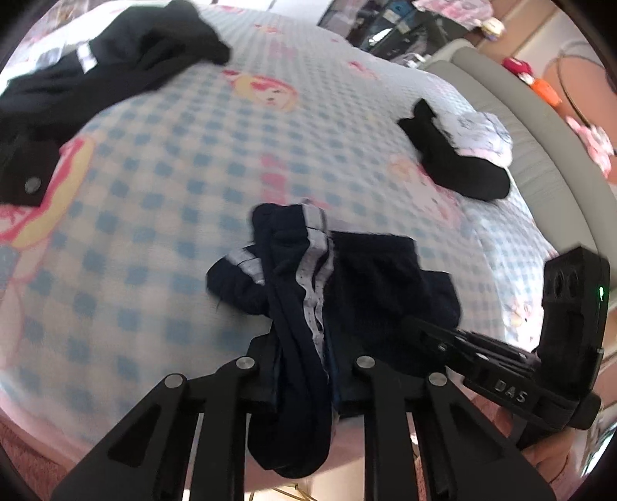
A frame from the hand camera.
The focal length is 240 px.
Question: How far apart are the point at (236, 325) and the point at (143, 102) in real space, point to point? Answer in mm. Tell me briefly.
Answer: The distance from the point at (236, 325) to the point at (143, 102) is 234 mm.

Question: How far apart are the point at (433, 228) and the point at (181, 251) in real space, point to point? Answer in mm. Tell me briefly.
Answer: The distance from the point at (433, 228) to the point at (181, 251) is 292 mm.

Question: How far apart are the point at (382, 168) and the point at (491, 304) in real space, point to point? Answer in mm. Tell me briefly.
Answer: The distance from the point at (382, 168) to the point at (491, 304) is 266 mm.

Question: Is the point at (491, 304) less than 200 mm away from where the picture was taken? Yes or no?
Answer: no

